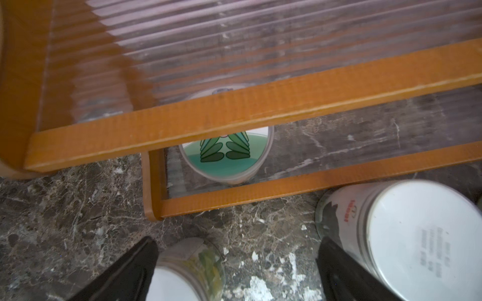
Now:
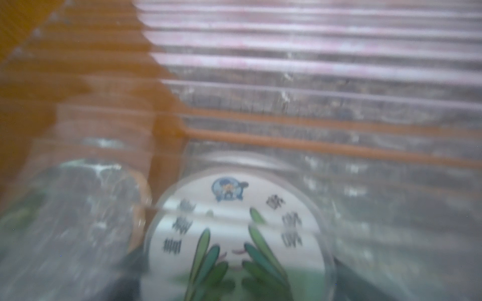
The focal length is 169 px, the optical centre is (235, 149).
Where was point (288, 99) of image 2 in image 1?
[228, 37]
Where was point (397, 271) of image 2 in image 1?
[311, 131]
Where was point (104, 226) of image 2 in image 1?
[120, 171]
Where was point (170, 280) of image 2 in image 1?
moved
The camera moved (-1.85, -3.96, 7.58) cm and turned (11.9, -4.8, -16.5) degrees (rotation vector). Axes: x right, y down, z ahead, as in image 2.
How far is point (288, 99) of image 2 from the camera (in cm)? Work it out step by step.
Same point in image 1: (228, 37)
Lens distortion: small, but non-square pixels can throw off triangulation
Estimated depth ≈ 21.4 cm
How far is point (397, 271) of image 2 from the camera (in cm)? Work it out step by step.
Same point in image 1: (311, 131)
Lens distortion: small, but non-square pixels can throw off triangulation
Estimated depth ≈ 14.0 cm
